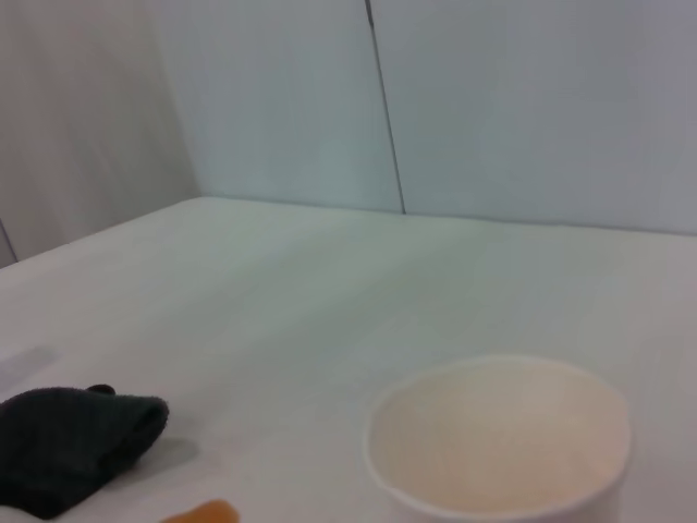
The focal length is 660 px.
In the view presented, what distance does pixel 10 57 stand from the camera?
57.79 inches

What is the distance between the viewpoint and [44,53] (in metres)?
1.35

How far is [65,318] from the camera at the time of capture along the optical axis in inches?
22.56

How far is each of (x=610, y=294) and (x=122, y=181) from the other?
1121 mm

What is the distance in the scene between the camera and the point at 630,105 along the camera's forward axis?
45.8cm

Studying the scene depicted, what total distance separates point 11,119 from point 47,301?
3.842 ft

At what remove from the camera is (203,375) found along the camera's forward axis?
42.5 cm

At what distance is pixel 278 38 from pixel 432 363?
0.45 metres

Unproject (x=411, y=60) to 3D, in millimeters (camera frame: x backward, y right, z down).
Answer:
(-576, 48, -177)

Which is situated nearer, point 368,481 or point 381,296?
point 368,481

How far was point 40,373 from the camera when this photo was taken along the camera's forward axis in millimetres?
479

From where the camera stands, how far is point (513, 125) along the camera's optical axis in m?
0.53

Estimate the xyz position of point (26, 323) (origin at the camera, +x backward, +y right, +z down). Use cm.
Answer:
(-58.4, -28.8, 5.2)

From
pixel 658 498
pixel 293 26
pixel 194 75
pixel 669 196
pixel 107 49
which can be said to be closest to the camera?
pixel 658 498

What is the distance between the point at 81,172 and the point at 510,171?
1158 mm

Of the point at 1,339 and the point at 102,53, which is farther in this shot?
the point at 102,53

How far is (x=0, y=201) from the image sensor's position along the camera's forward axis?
1897 millimetres

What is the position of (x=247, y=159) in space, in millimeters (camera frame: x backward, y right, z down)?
(-811, -133, -128)

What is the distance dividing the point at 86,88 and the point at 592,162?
3.563 feet

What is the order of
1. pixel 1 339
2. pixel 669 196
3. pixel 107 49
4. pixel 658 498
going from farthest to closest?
pixel 107 49 → pixel 1 339 → pixel 669 196 → pixel 658 498

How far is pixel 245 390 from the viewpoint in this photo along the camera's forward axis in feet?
1.30

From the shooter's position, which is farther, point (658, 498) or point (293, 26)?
point (293, 26)

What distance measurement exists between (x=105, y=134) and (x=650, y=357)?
1191mm
